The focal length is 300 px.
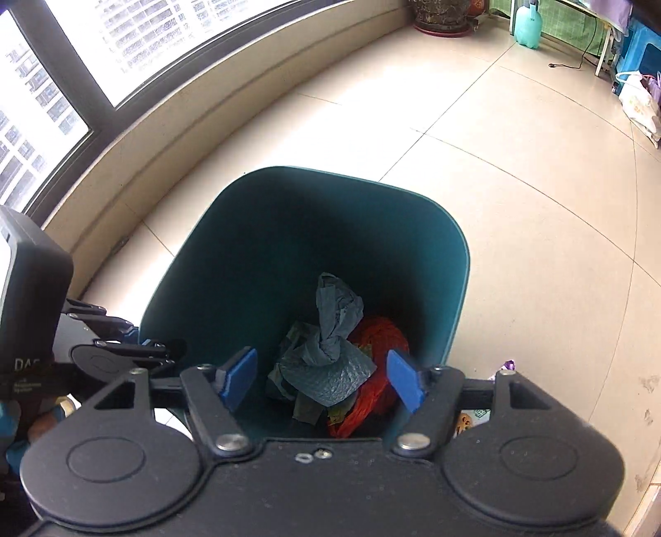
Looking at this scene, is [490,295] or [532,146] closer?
[490,295]

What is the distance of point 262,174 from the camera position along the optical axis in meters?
0.27

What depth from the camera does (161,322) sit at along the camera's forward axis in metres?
0.25

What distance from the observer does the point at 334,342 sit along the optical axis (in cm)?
37.2

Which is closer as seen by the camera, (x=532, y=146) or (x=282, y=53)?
(x=532, y=146)

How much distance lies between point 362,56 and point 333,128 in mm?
452

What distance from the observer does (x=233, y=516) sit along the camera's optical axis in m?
0.04

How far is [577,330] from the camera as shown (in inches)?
15.77

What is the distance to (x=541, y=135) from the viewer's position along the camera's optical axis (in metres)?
0.58

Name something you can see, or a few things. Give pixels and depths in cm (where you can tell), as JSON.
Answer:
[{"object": "dark teal bin", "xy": [450, 264]}, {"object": "knotted grey bag", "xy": [330, 355], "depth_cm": 37.2}, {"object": "tiled floor", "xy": [516, 173], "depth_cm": 54.8}, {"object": "window", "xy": [82, 54]}, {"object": "red bag", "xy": [385, 343]}]

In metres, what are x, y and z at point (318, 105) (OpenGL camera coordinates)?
(-0.015, 0.479, -0.741)

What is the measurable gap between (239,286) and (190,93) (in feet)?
2.00

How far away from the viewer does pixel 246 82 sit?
2.356 ft

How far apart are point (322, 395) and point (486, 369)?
0.26m

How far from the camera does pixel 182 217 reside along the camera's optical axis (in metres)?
0.64

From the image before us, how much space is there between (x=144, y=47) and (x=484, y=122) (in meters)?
0.88

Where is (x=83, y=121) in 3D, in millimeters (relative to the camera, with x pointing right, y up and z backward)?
(-550, 370, -470)

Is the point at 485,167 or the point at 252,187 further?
the point at 485,167
